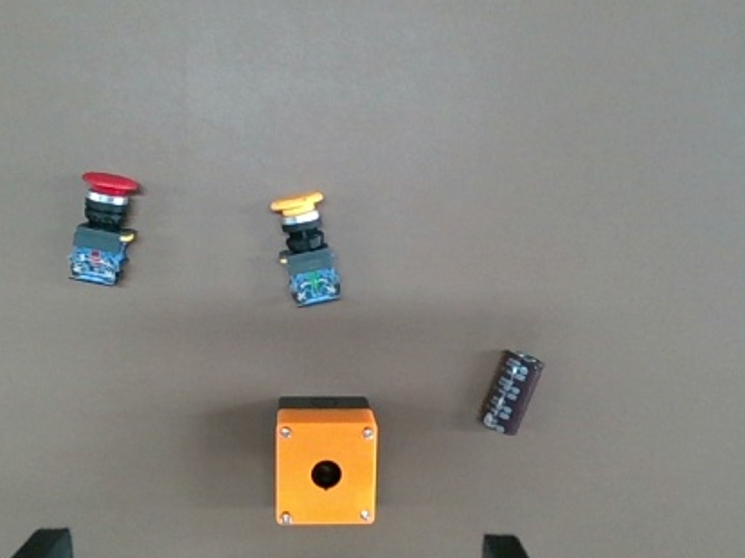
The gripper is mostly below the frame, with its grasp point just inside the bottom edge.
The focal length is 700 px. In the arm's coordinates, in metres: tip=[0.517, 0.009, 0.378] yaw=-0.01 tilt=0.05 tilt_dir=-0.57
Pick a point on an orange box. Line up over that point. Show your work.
Orange box: pixel (328, 465)
Where the gripper would land: (292, 306)
Gap right in the image ≈ 0.025 m
Gap up in the image ≈ -0.113 m
Image right, in the arm's axes = (cos(yaw), sin(yaw)) = (cos(-0.01), sin(-0.01)) = (1.000, -0.010)
Image up, in the arm's axes = (-sin(yaw), cos(yaw)) = (0.010, 1.000)
Move = gap right · image right + gap up · image up = 0.025 · (1.000, -0.010) + (-0.113) · (0.010, 1.000) = (0.024, -0.113) m
Goal = tip + move = (0.517, 0.009) + (0.024, -0.113) = (0.541, -0.104) m
Length of the move = √(0.024² + (-0.113)²) = 0.116 m
Lined up before the move (within 0.02 m)? 0.116 ≥ 0.02, so no
